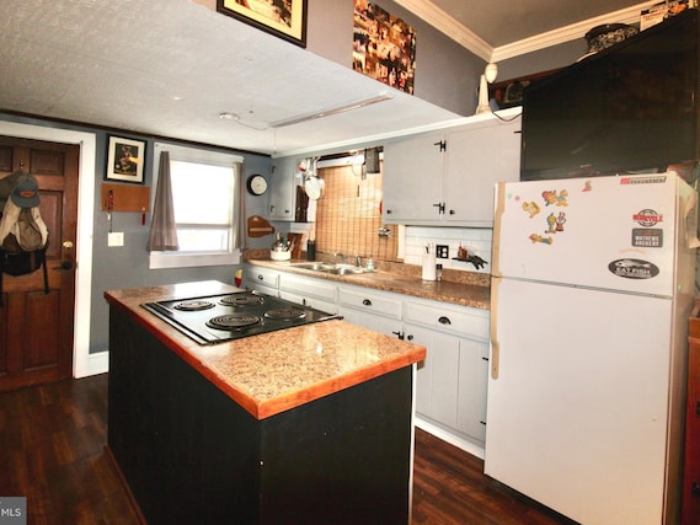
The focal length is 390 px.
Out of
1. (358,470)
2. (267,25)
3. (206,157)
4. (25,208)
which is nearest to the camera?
(358,470)

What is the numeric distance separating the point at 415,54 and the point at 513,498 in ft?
8.05

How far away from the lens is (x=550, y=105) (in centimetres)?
220

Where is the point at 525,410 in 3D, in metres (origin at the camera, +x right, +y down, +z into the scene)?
(0.85, 0.72, 1.94)

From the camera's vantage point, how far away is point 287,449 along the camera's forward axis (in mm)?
1020

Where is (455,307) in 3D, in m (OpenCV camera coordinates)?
(0.64, 0.28, 2.42)

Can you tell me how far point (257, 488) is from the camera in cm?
97

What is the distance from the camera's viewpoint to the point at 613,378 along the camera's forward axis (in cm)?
166

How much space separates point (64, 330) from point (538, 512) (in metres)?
3.58

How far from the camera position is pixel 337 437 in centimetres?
114

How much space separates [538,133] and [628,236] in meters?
0.91

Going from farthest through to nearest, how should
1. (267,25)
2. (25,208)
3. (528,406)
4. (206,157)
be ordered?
(206,157) → (25,208) → (528,406) → (267,25)

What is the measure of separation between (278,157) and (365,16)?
2.59 metres

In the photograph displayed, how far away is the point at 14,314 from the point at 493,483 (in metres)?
3.56

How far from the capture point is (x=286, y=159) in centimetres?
432

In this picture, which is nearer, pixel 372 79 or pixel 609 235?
pixel 609 235

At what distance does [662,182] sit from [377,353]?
1.27 metres

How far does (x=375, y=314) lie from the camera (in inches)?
113

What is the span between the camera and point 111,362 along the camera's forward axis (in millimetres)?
2133

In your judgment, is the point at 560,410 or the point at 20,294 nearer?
the point at 560,410

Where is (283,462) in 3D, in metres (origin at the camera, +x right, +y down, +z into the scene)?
(-0.17, 0.52, 1.01)

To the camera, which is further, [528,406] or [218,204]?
[218,204]

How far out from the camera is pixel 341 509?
117 cm
